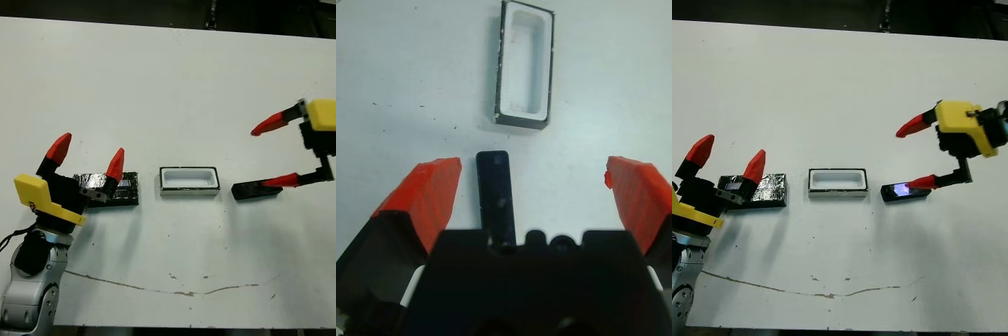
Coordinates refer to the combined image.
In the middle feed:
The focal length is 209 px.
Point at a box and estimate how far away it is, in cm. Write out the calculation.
Pixel: (524, 64)
Edges: (497, 63), (552, 66)
Size in the image = sqrt((552 - 497)**2 + (66 - 63)**2) = 55 px
True size ~ 4.7 cm
Depth = focal length * true size / size in the image = 209 * 4.7 / 55 = 17.9 cm
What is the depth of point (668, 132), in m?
0.241
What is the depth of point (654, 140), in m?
0.237
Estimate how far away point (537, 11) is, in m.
0.180
